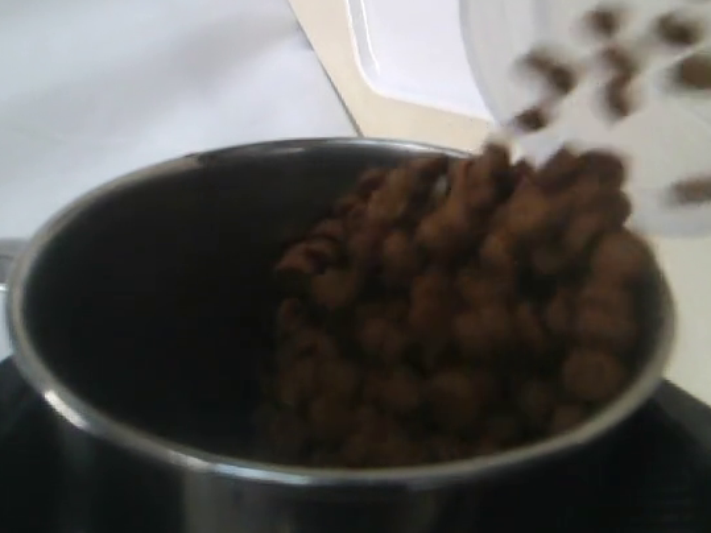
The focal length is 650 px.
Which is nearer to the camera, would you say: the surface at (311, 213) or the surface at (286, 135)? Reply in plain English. The surface at (311, 213), it seems.
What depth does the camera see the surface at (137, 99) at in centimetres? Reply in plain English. Looks like 54 centimetres.
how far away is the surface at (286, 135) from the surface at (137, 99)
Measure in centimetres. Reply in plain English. About 13 centimetres.
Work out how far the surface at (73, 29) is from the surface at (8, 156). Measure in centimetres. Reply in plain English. They're about 12 centimetres apart.
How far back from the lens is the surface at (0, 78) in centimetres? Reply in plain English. It's roughly 51 centimetres from the lens.
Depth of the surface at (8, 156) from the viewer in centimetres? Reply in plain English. Close to 50 centimetres.
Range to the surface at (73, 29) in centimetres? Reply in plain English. Roughly 54 centimetres from the viewpoint.
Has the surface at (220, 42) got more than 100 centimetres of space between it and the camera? no
